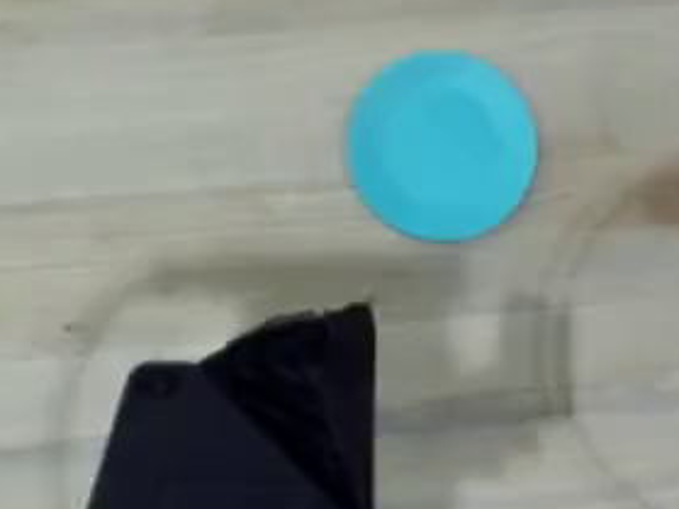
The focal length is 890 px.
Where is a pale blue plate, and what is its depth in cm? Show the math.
Position in the image: (444, 132)
Edge pixels: (346, 146), (536, 146)
Size in the image = 536 - 346 = 190 px
Real size ≈ 11.6 cm
Distance = focal length × real size / size in the image = 890 × 11.6 / 190 = 54.3 cm
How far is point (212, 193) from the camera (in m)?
0.528
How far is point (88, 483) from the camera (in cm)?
51.3
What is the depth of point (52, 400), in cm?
51.3
